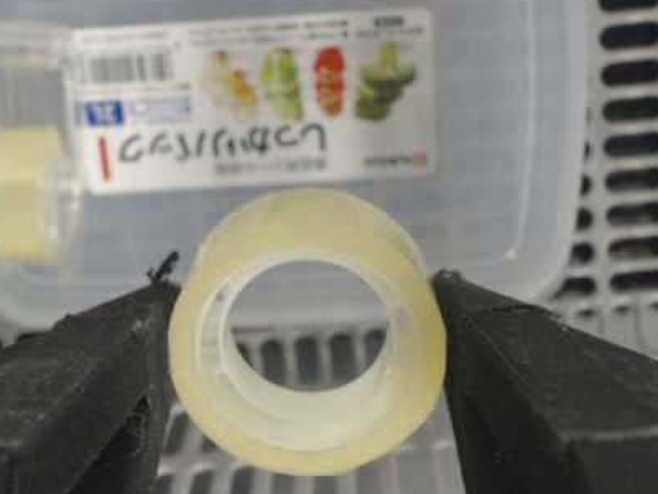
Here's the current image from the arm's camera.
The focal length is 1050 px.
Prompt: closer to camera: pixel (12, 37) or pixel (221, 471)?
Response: pixel (12, 37)

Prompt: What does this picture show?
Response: A roll of clear tape is held between black gripper fingers above a labelled plastic container on a grey slotted surface.

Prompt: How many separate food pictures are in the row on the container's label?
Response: Four food pictures

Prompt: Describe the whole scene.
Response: A black gripper is holding a yellowish roll of clear tape with a white core. Behind it is a translucent plastic container with an upside-down label showing Japanese writing, a barcode and pictures of food. A grey slotted surface lies underneath, and part of a clear item with something yellow inside shows at the left edge.

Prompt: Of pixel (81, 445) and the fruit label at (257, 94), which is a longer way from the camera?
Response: fruit label at (257, 94)

